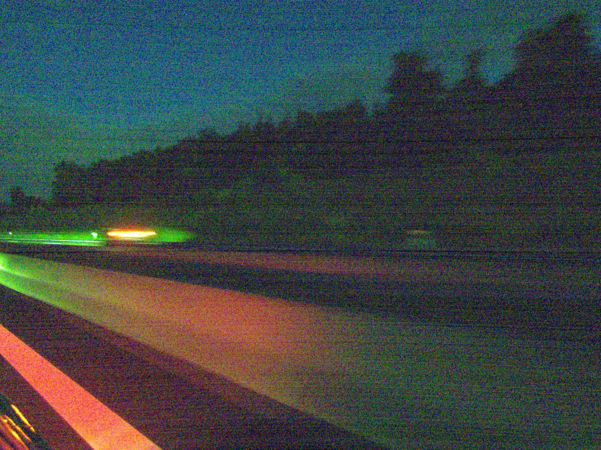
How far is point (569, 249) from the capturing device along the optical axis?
670 inches

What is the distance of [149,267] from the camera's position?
851 centimetres

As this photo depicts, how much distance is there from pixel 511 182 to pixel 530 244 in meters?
8.55

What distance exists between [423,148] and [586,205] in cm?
3643

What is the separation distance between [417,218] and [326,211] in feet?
32.2

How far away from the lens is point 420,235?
24968 mm

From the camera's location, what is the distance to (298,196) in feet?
133

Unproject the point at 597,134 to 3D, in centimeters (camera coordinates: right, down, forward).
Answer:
(3391, -1009, 4227)

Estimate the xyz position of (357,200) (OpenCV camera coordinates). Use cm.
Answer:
(525, -215, 3437)

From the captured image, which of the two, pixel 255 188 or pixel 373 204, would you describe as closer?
pixel 373 204

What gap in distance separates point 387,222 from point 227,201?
25851mm

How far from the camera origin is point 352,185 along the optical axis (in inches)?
1516

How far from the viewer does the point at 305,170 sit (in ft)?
227

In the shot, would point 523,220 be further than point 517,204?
No

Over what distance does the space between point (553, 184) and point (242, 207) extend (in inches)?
1259

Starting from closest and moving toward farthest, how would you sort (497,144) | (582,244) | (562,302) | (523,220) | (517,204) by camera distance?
(562,302) < (582,244) < (523,220) < (517,204) < (497,144)

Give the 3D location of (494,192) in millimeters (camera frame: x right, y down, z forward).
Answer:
(13742, -2234, 26352)

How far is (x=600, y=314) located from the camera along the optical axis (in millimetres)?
3153

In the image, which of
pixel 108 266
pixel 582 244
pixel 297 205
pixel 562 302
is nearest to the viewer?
pixel 562 302

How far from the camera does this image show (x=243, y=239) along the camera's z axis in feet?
115

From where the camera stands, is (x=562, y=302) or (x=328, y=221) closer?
(x=562, y=302)

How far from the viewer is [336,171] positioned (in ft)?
216

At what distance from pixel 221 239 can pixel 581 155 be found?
30.2 metres
